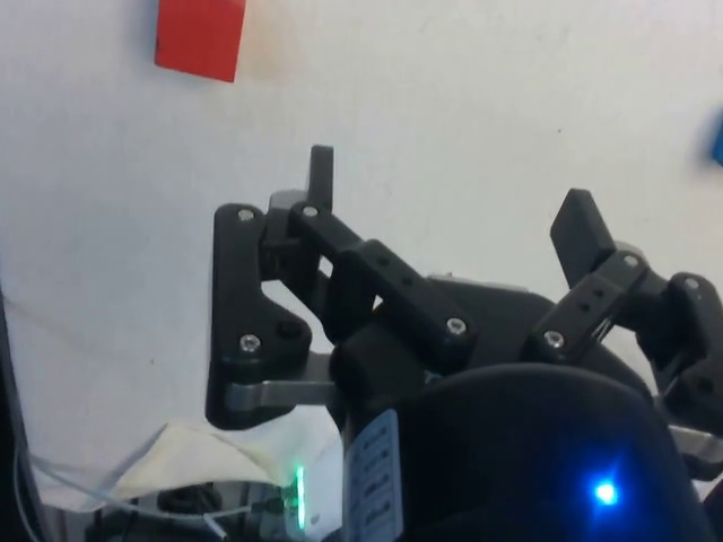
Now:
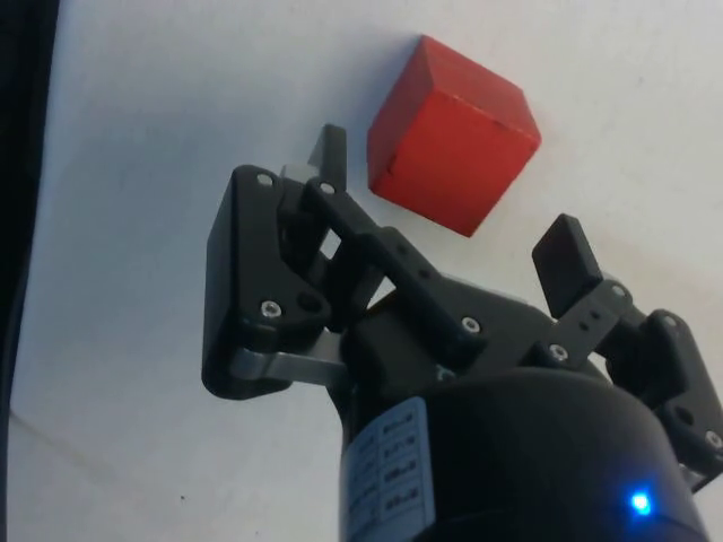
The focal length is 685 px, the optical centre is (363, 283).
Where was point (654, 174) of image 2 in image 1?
[359, 19]
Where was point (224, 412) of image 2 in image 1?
[149, 280]
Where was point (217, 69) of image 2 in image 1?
[48, 18]
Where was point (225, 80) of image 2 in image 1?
[56, 24]
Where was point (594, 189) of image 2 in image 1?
[325, 40]
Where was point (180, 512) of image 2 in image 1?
[150, 375]
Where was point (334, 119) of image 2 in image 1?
[134, 32]
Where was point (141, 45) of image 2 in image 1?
out of view
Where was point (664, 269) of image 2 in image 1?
[402, 88]
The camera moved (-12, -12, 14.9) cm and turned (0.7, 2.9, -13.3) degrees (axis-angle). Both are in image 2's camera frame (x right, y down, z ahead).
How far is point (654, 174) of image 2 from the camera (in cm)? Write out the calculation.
Match in image 1: (359, 19)
Lens distortion: small
With the camera's turn undone = (359, 19) rotated by (-0.7, -2.9, 13.3) degrees = (384, 31)
Disparity in x = 384 - 654 = -270 px
Pixels from centre = 384 - 363 = 21 px
Depth = (focal length * move right - pixels from centre * move ahead) / disparity = (685 * (-12) - 21 * 14.9) / (-270) = (-8220 - 312.9) / (-270) = -8532.9 / (-270) = 31.6 cm
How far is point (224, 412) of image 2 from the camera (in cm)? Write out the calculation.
Match in image 1: (149, 280)
Lens distortion: small
With the camera's turn undone = (149, 280) rotated by (-0.7, -2.9, 13.3) degrees = (116, 234)
Disparity in y = 234 - 412 = -178 px
Pixels from centre = 234 - 283 = -49 px
Depth = (focal length * move down - pixels from centre * move ahead) / disparity = (685 * (-12) - (-49) * 14.9) / (-178) = (-8220 - (-730.1)) / (-178) = -7489.9 / (-178) = 42.1 cm
